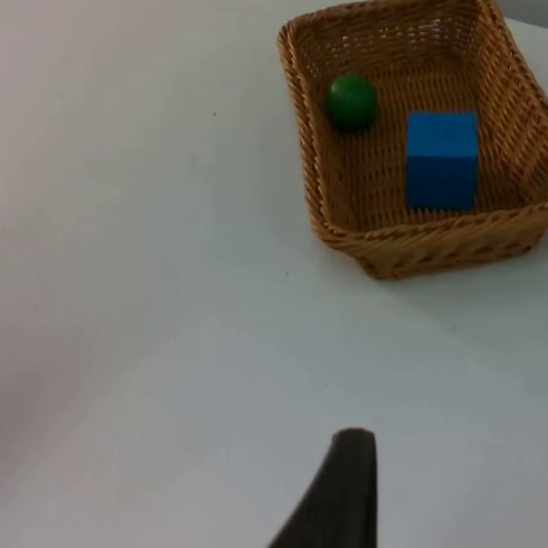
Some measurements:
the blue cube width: 49 mm
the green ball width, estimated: 42 mm
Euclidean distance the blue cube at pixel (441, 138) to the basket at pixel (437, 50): 190 mm
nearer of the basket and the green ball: the green ball
